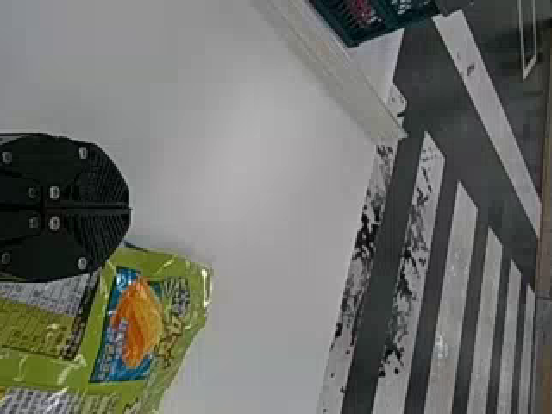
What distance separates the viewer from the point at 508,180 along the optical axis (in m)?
4.35

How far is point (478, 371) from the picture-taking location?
136.99 inches

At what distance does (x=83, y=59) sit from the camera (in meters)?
0.26

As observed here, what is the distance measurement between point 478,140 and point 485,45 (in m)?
1.01

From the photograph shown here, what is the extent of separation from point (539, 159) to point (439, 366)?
4.37 metres

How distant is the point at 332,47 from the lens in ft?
1.42

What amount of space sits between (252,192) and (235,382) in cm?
19.0

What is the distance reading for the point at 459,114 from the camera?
319.8 cm

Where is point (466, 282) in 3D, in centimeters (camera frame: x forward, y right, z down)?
(325.4, 157.9, 62.8)

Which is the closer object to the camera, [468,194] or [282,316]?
[282,316]

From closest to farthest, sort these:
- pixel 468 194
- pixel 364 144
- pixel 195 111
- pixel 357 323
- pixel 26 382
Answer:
pixel 26 382, pixel 195 111, pixel 364 144, pixel 357 323, pixel 468 194

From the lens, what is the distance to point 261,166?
1.305ft

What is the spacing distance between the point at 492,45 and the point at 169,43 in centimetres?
456.7

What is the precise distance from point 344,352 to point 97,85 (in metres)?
1.87

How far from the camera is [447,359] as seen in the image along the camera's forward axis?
2918mm

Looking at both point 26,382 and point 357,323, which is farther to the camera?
point 357,323

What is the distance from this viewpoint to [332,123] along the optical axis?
495mm

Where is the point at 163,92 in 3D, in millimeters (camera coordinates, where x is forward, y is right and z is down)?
(311, -97, -98)

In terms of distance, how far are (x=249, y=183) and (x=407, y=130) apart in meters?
2.30

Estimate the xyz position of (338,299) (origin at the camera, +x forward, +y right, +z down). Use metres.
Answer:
(0.499, 0.081, 0.121)

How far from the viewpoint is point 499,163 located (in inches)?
160.63

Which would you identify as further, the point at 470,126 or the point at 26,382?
the point at 470,126

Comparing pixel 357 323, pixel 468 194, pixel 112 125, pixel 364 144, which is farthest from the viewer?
pixel 468 194
